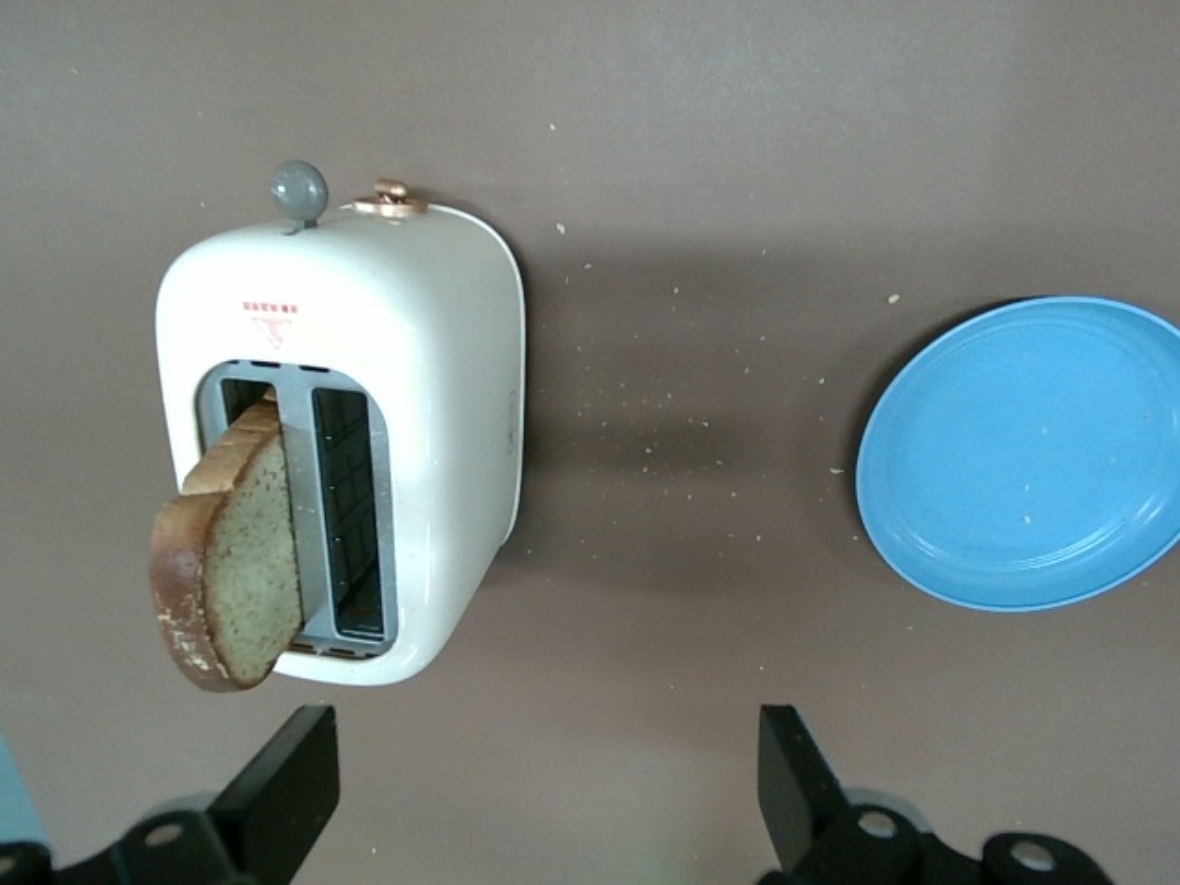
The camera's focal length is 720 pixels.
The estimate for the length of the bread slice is 9.8 cm.
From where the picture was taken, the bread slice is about 27.1 cm away.
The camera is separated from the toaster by 28.3 cm.
